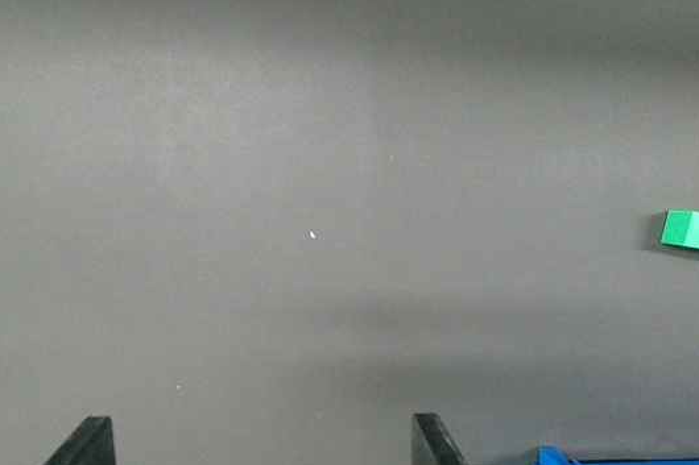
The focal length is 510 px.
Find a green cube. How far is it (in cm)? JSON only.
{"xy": [687, 229], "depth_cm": 50.1}
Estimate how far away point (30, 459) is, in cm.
58.3
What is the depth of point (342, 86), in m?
0.520
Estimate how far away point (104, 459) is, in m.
0.145
